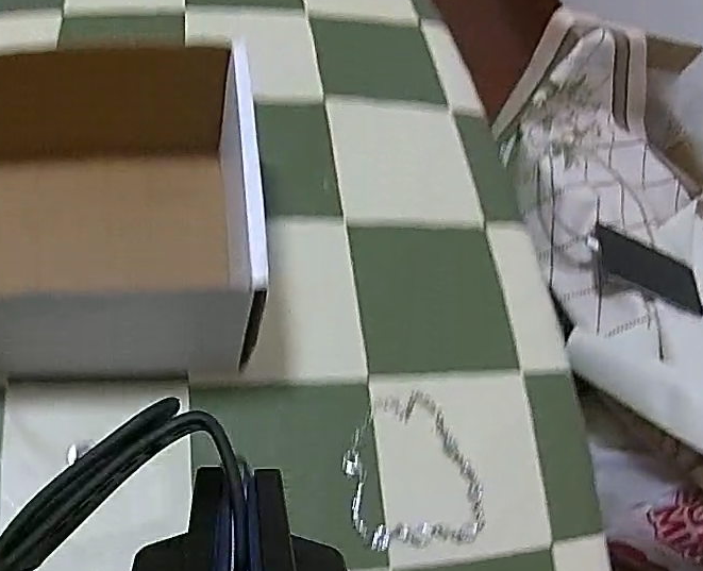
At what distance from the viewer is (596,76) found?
72.6 centimetres

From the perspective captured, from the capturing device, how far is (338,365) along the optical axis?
0.277m

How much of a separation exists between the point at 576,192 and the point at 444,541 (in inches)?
21.10

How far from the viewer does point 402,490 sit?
0.257 m

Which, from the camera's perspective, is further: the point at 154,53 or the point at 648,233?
the point at 648,233

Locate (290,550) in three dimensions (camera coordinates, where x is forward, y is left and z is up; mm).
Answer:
(91, 8, -39)

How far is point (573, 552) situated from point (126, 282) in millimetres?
230

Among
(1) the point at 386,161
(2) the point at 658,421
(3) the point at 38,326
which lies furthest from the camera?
(2) the point at 658,421

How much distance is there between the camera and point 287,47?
1.204 feet

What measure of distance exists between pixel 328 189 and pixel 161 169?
82 mm

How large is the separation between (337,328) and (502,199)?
4.93 inches

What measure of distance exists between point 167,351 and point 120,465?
0.415 ft

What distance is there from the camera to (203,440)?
249 mm

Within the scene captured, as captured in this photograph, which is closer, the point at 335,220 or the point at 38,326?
the point at 38,326

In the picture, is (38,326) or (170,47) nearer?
(38,326)

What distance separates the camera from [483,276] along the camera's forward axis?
31.8 centimetres

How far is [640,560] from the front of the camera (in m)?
0.648

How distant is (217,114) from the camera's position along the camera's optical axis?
0.959 ft

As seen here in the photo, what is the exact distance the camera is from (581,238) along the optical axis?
2.245 feet

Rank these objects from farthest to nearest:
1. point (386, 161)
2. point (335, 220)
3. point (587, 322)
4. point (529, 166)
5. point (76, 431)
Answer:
1. point (529, 166)
2. point (587, 322)
3. point (386, 161)
4. point (335, 220)
5. point (76, 431)

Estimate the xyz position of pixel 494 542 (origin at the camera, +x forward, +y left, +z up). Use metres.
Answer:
(0.255, -0.062, -0.105)

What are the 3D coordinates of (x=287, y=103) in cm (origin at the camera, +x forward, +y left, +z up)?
(34.4, 3.2, 9.8)

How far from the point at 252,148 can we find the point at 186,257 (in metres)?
0.074
